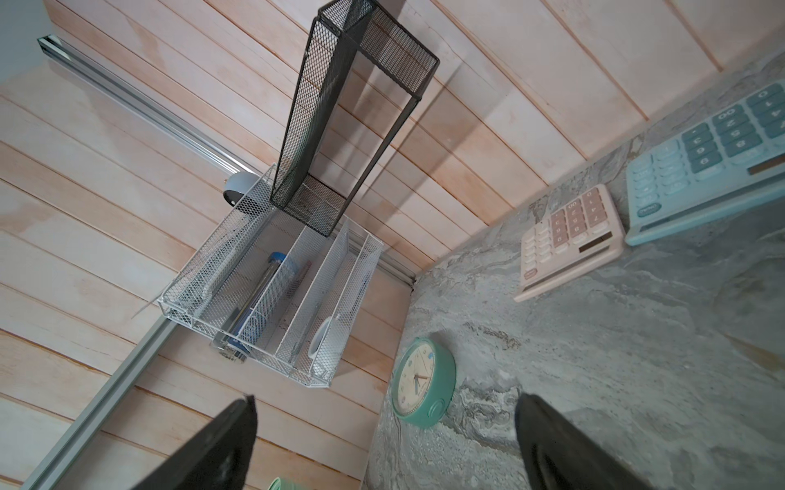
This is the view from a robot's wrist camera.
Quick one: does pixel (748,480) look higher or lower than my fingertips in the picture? Lower
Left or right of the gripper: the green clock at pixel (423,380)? Right
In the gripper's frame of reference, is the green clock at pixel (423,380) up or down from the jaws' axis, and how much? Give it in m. Down 0.263m
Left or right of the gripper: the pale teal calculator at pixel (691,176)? Right
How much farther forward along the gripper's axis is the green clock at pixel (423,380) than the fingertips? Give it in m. Around 0.225m
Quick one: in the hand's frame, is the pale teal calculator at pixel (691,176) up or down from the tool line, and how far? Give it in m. Up 0.034m
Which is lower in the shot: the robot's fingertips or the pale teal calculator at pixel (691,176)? The robot's fingertips
